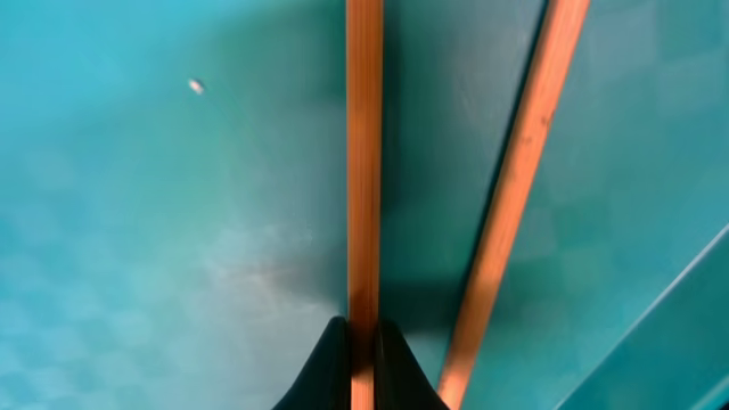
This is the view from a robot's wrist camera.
> Ranking point (228, 369) and point (647, 39) by distance from the camera, which comes out farther?
Looking at point (228, 369) and point (647, 39), the one further back is point (228, 369).
> how far is point (647, 39) from point (283, 213) in real life
Measure in m.
The distance from point (283, 213) to point (647, 39) is 0.089 m.
> Estimate the distance between the camera and point (648, 138). Measure in m.
Point (648, 138) lies at roughly 0.082 m from the camera.
> How far is point (668, 59) away from point (312, 68)? Measure in m.
The vector from point (668, 59) to point (312, 68) has a length of 0.075 m.
> What is the depth value of point (668, 59)? Measure in m.
The camera sees point (668, 59) at a depth of 0.077 m.
> What distance is there between point (44, 19) and point (648, 138)? Measure in m.
Straight-line distance, point (44, 19) to point (648, 138): 0.137 m.
> Can you tell how far point (312, 68) is from the camera? Measure in m.
Point (312, 68) sits 0.081 m from the camera.
